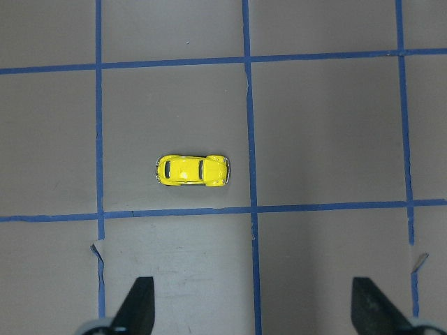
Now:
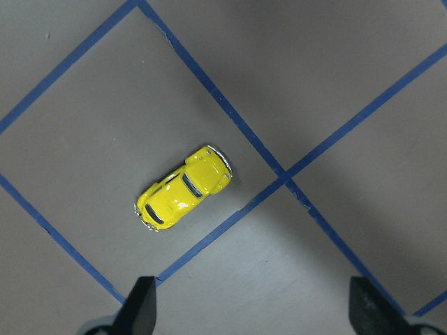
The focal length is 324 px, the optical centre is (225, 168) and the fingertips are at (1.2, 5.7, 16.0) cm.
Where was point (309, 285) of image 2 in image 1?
[217, 289]
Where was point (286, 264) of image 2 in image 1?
[214, 264]
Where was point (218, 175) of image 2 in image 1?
[219, 175]
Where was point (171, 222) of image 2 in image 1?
[172, 181]
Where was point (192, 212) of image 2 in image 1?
[187, 188]
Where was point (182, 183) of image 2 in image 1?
[197, 163]
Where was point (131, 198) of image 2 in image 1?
[159, 154]
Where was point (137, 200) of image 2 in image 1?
[163, 157]
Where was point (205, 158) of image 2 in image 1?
[219, 162]
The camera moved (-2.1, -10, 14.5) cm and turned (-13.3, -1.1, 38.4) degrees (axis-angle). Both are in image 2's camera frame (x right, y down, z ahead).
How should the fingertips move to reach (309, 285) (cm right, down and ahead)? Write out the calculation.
Same point in image 1: (217, 289)
Lens distortion: small
Corrected for the turn = (217, 289) rotated by (13.3, 1.1, -38.4) degrees = (272, 192)
Parallax in y = 192 − 285 = -93 px
Pixels from centre = 192 − 168 = 24 px
Depth = (focal length × move down − pixels from centre × move ahead) / parallax = (324 × (-10) − 24 × 14.5) / (-93) = (-3240 − 348) / (-93) = -3588 / (-93) = 38.6 cm
Right of the camera = (x − centre x) × depth / focal length = (309 − 225) × 38.6 / 324 = 10.0 cm
Down from the camera = (y − centre y) × depth / focal length = (285 − 168) × 38.6 / 324 = 13.9 cm
From the fingertips = (right, down, depth) − fingertips = (10.0, 13.9, 38.6) − (1.2, 5.7, 16.0) = (8.8, 8.2, 22.6) cm
If I closed now, would that point be between the fingertips? no
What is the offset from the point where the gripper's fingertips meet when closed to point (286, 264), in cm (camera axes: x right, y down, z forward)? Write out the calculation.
Same point in image 1: (214, 264)
Lens distortion: small
Corrected for the turn = (214, 264) rotated by (13.3, 1.1, -38.4) degrees = (256, 176)
Parallax in y = 176 − 264 = -88 px
Pixels from centre = 176 − 168 = 8 px
Depth = (focal length × move down − pixels from centre × move ahead) / parallax = (324 × (-10) − 8 × 14.5) / (-88) = (-3240 − 116) / (-88) = -3356 / (-88) = 38.1 cm
Right of the camera = (x − centre x) × depth / focal length = (286 − 225) × 38.1 / 324 = 7.2 cm
Down from the camera = (y − centre y) × depth / focal length = (264 − 168) × 38.1 / 324 = 11.3 cm
From the fingertips = (right, down, depth) − fingertips = (7.2, 11.3, 38.1) − (1.2, 5.7, 16.0) = (6.0, 5.6, 22.1) cm
If I closed now, would that point be between the fingertips? no
